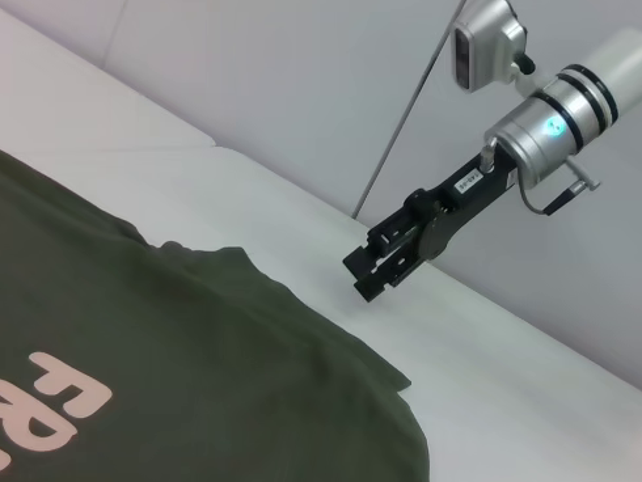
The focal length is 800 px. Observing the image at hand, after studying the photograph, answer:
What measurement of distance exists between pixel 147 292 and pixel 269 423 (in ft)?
0.433

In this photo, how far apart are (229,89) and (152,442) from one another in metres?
0.634

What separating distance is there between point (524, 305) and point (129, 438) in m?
0.578

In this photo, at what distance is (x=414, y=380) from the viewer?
58.8 centimetres

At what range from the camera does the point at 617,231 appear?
0.821 m

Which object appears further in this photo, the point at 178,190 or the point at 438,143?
the point at 438,143

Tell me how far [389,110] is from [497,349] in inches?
11.90

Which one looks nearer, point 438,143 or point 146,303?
point 146,303

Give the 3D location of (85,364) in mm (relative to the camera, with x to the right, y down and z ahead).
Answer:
(-122, 65, 420)

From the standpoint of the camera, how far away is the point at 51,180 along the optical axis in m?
0.609

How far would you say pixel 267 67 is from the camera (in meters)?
0.934

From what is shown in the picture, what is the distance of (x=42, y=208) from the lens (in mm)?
565

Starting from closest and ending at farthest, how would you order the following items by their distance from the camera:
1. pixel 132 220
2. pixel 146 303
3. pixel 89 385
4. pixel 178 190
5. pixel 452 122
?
1. pixel 89 385
2. pixel 146 303
3. pixel 132 220
4. pixel 178 190
5. pixel 452 122

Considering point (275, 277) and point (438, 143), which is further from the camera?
point (438, 143)

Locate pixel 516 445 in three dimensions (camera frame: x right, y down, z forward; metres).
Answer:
(0.139, 0.146, 0.566)

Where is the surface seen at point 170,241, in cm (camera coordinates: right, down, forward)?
(-11.1, 0.1, 59.7)

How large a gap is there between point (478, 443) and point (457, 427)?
0.017 metres

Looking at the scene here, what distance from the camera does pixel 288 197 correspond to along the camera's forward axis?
880 millimetres

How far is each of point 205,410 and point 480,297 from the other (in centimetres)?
49.1

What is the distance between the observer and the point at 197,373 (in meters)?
0.459

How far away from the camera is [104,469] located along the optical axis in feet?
1.165

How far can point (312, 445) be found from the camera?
440 millimetres

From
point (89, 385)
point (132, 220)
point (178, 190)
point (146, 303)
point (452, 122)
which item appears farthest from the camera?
point (452, 122)
